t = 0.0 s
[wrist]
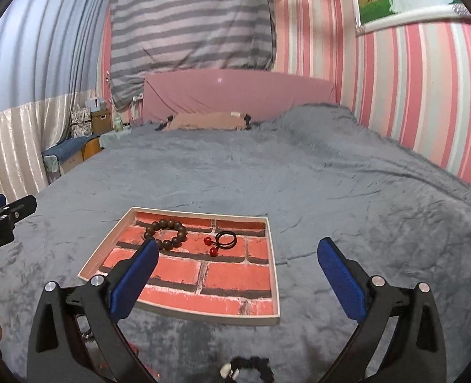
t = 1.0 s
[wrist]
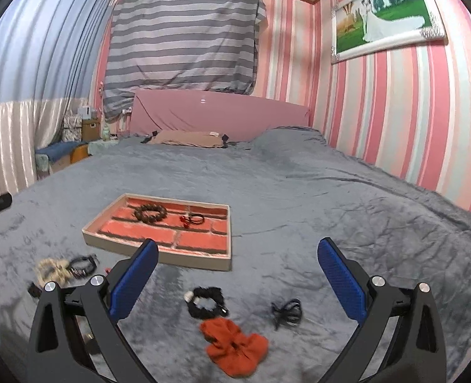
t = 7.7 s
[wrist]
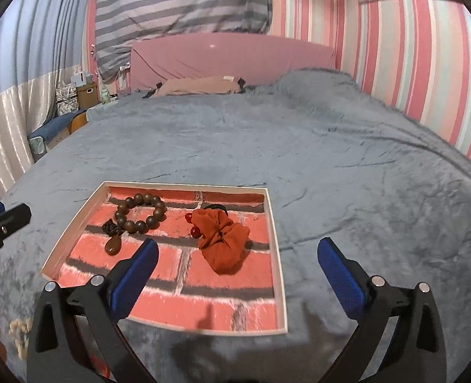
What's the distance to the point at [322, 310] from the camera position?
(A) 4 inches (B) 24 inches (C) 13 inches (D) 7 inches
D
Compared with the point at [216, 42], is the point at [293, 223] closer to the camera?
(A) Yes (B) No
A
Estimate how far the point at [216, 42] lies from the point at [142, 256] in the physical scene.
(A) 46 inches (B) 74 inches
B
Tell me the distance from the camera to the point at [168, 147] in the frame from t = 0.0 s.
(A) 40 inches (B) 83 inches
A
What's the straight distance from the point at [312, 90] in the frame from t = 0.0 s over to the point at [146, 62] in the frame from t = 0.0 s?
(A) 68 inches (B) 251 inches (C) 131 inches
A
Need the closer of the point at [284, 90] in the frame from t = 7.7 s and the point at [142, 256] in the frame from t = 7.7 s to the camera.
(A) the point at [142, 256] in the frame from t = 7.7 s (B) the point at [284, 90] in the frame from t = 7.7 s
A
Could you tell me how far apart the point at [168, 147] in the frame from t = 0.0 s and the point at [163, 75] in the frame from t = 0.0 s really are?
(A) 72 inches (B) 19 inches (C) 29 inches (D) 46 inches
D
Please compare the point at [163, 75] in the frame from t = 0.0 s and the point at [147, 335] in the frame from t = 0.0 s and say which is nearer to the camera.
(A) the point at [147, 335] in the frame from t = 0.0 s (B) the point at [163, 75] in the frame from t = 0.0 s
A
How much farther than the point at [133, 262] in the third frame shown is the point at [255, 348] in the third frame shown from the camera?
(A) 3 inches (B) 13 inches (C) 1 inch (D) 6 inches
A
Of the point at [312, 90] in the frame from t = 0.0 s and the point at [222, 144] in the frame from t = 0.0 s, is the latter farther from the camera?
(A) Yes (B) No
B
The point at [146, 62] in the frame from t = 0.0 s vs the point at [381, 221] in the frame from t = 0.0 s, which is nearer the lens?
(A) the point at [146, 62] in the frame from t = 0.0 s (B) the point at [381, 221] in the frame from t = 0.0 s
B
